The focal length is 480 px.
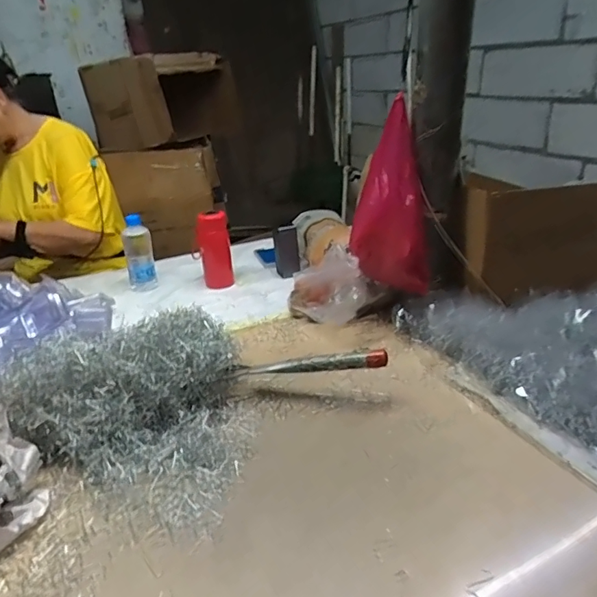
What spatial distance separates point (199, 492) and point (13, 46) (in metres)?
2.598

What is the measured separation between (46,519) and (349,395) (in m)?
0.427

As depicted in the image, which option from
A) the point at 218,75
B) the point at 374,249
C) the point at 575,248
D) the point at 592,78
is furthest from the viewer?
the point at 218,75

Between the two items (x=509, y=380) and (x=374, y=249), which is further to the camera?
(x=374, y=249)

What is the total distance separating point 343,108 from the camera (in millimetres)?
2698

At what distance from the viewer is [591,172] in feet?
5.755

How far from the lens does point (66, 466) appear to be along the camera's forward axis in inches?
23.89

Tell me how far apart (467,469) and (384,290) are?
0.405 m

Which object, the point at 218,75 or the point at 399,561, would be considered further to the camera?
the point at 218,75

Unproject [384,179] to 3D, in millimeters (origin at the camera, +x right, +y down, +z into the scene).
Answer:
(146, -202, 819)

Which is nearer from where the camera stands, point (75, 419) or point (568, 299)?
point (75, 419)

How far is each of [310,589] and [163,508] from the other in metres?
0.193

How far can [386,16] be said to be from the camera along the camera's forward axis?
87.47 inches

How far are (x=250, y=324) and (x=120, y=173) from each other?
3.997 feet

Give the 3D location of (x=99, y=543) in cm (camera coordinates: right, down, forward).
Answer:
(-21.6, 26.6, 51.9)

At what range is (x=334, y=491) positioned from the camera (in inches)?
22.51

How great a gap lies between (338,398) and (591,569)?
0.368 m

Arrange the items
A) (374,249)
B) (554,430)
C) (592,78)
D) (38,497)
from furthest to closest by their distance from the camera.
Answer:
(592,78), (374,249), (554,430), (38,497)

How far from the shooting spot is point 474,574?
475mm

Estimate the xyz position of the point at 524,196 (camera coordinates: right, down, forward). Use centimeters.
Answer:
(48.7, -22.0, 103.3)

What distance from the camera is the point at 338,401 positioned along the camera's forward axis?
726mm

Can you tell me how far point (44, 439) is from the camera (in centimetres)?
61.0

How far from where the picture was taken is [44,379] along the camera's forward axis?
0.610 metres
